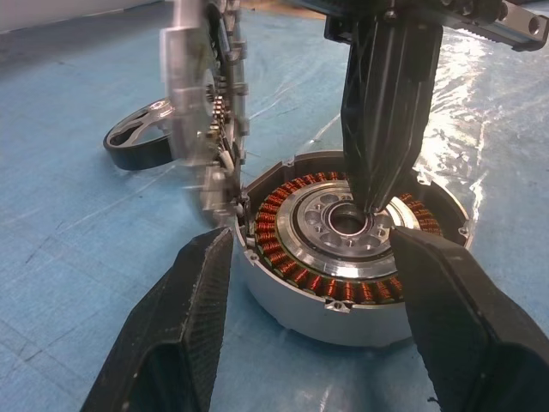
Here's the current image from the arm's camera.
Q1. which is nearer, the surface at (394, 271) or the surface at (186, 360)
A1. surface at (186, 360)

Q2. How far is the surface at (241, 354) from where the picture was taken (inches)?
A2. 5.0

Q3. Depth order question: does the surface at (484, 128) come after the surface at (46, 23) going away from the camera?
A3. no

